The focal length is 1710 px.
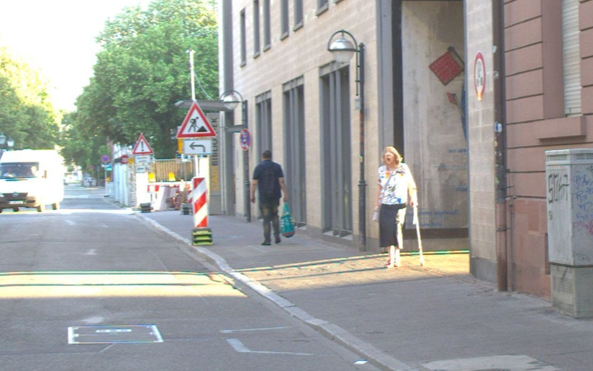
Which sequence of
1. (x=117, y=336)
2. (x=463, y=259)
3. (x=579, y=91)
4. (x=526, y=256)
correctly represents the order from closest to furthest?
(x=117, y=336) < (x=579, y=91) < (x=526, y=256) < (x=463, y=259)

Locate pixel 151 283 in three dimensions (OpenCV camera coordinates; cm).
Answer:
(-200, 135, 2363)

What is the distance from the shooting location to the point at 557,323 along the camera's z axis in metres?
15.5

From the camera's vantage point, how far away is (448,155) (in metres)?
27.8

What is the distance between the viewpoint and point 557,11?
17.9 m

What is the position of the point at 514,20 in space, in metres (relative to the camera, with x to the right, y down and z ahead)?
(2.47, -1.85, 19.31)

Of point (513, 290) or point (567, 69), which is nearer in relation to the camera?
point (567, 69)

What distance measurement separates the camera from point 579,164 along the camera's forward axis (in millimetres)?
15648

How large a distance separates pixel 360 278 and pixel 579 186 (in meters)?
7.08

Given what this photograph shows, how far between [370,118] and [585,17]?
12294 mm

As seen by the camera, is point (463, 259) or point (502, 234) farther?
point (463, 259)

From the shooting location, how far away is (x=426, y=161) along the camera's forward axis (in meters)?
27.7

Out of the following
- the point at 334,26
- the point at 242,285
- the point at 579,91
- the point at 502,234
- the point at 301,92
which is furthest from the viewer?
the point at 301,92

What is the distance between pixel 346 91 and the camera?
3267 centimetres

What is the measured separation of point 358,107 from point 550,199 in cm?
1449

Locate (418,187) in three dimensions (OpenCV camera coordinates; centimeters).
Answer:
(174, 2, 2435)

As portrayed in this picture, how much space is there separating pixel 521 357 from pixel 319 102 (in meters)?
22.9

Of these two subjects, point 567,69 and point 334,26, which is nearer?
point 567,69

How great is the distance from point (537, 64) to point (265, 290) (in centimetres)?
536

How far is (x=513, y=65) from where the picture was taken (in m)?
19.2

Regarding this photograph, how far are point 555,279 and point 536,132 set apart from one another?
1.79 meters

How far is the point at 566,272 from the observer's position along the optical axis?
16.3 metres

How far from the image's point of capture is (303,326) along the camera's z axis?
56.3 ft
